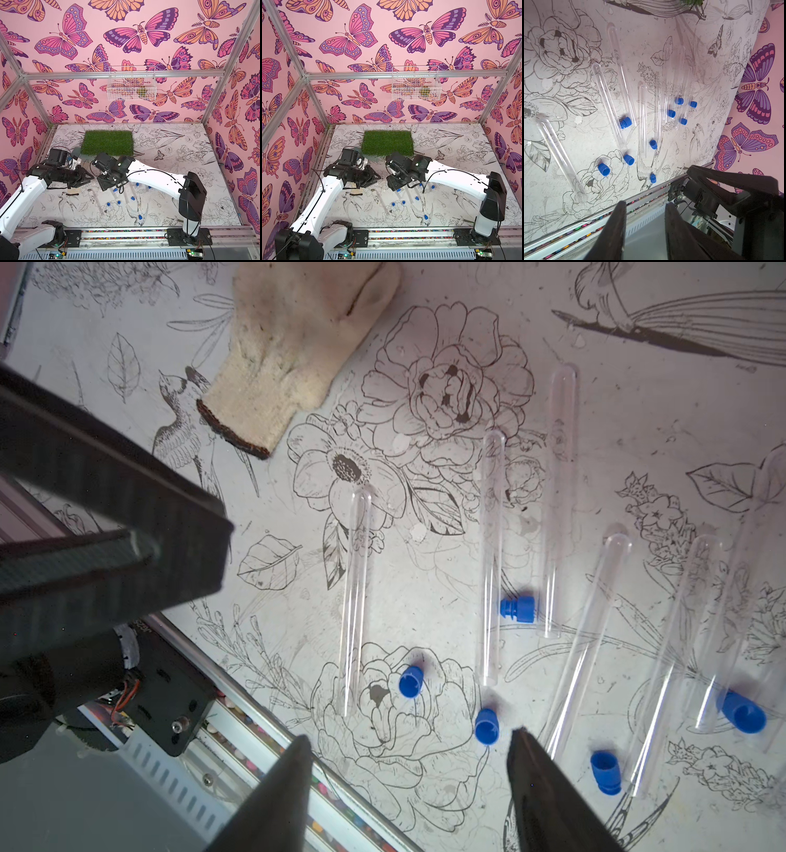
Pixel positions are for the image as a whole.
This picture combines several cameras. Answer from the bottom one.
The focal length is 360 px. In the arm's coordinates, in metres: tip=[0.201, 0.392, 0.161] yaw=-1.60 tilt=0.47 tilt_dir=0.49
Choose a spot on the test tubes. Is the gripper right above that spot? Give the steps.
Test tubes: pixel (492, 550)
Spot straight below the gripper: (468, 621)
Offset right in the image ~ 0.015 m
Offset up in the image ~ 0.045 m
Image right, in the arm's axes = (cos(yaw), sin(yaw)) = (cos(-1.60), sin(-1.60)) = (-0.029, -1.000)
Image up, in the arm's axes = (-sin(yaw), cos(yaw)) = (1.000, -0.029)
Move = offset right * image right + offset up * image up = 0.015 * (-0.029, -1.000) + 0.045 * (1.000, -0.029) = (0.045, -0.016) m
New position = tip + move = (0.201, 0.392) + (0.045, -0.016) = (0.246, 0.376) m
Length of the move = sqrt(0.045**2 + (-0.016)**2) = 0.048 m
Lined up (within 0.02 m)? 0.048 >= 0.02, so no
